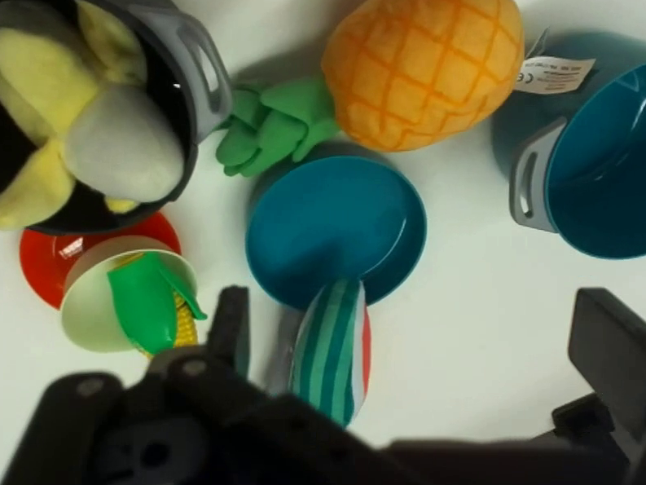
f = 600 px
Q: Estimate how far from the lens the yellow banana plush toy at x=45, y=82 is.
a) 59 mm
b) 248 mm
c) 121 mm
d) 508 mm
A: b) 248 mm
Q: Length of the straight line joining the point at x=435, y=482 and the orange pineapple plush toy at x=428, y=63?
a) 217 mm
b) 427 mm
A: a) 217 mm
Q: Along the viewing direction, how far away is the point at x=297, y=323?
a) 425 mm
b) 619 mm
A: a) 425 mm
Q: Who is nearer to the camera, the orange pineapple plush toy at x=428, y=63 or the point at x=24, y=316?
a) the orange pineapple plush toy at x=428, y=63
b) the point at x=24, y=316
A: a) the orange pineapple plush toy at x=428, y=63
Q: the point at x=435, y=482 further than 180 mm from cam
a) No
b) Yes
A: a) No
Q: dist the point at x=24, y=316 to the yellow banana plush toy at x=45, y=82?
a) 202 mm
b) 452 mm
c) 677 mm
d) 302 mm
A: a) 202 mm
Q: How far off is the point at x=482, y=399 from whoever took this picture?
a) 311 mm
b) 507 mm
c) 1347 mm
d) 826 mm
A: b) 507 mm
